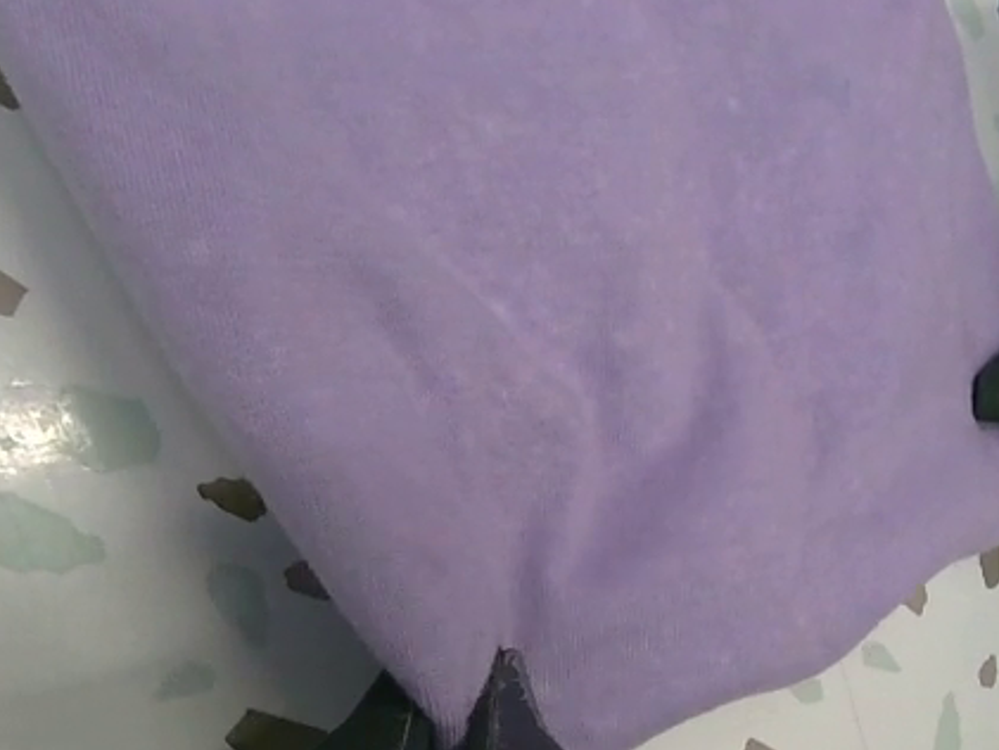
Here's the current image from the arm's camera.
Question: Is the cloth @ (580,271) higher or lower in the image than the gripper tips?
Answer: The cloth @ (580,271) is higher in the image.

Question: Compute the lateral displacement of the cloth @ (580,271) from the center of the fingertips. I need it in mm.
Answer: 21 millimetres right, approximately.

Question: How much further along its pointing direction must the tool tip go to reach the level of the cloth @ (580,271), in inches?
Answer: Approximately 2.6 inches.

